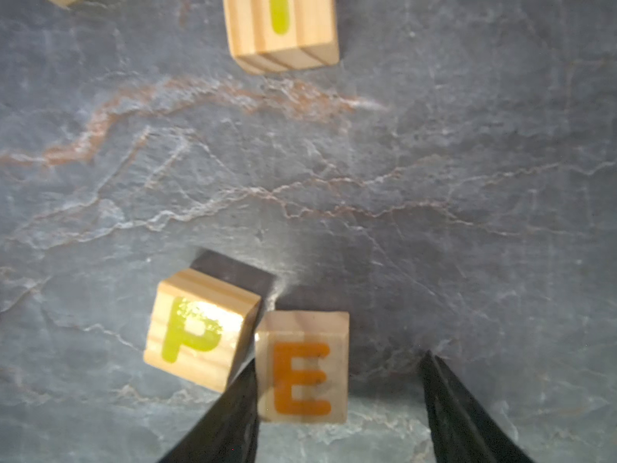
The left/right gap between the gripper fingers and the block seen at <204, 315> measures 1.8 inches left.
